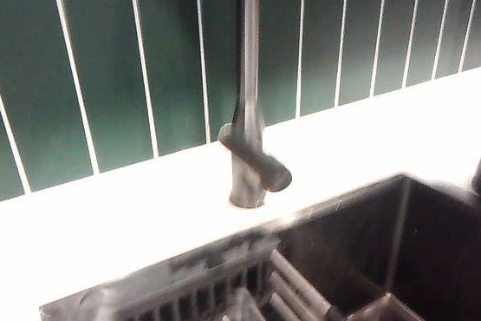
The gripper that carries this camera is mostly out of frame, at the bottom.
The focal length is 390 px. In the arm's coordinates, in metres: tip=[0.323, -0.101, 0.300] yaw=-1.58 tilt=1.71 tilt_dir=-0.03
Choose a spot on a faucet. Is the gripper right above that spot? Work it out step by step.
Faucet: pixel (249, 113)
Spot straight below the gripper: below the picture
Error right in the picture ≈ 0.045 m
Error up in the picture ≈ 0.359 m
Picture right, in the arm's axes = (cos(yaw), sin(yaw)) = (cos(-1.58), sin(-1.58)) = (-0.009, -1.000)
Picture up, in the arm's axes = (-sin(yaw), cos(yaw)) = (1.000, -0.009)
Move = error right × picture right + error up × picture up = 0.045 × (-0.009, -1.000) + 0.359 × (1.000, -0.009) = (0.359, -0.048) m
Target = tip + move = (0.323, -0.101) + (0.359, -0.048) = (0.682, -0.149) m
Distance to move = √(0.359² + (-0.048)²) = 0.362 m
Lined up (within 0.02 m)? 0.362 ≥ 0.02, so no
